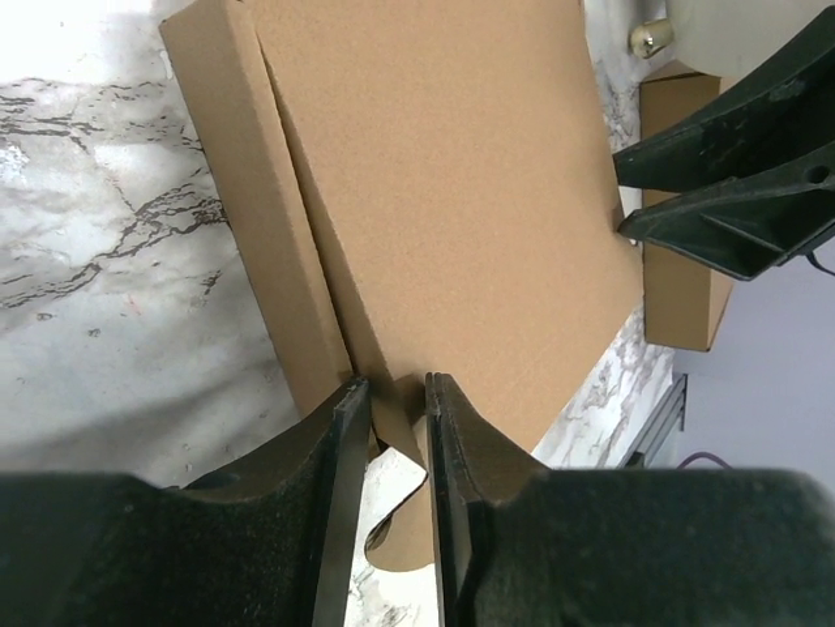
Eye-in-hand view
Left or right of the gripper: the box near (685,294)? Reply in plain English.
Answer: Right, no doubt.
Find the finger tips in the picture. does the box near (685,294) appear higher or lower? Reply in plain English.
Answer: The box near (685,294) is higher in the picture.
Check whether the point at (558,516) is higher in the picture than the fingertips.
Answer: No.
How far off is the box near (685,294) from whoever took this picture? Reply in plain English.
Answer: I'd estimate 49.2 centimeters.
